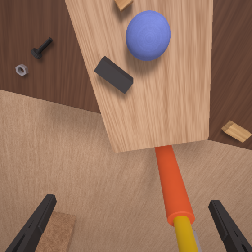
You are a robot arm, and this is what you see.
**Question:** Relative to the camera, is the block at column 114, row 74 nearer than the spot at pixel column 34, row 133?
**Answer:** yes

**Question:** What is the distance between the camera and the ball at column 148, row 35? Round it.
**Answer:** about 24 centimetres

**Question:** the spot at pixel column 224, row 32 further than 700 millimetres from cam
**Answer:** no

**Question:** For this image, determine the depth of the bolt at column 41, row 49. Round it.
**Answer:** about 31 centimetres

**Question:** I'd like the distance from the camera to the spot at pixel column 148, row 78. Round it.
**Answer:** about 35 centimetres

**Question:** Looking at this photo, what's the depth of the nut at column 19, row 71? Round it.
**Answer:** about 34 centimetres

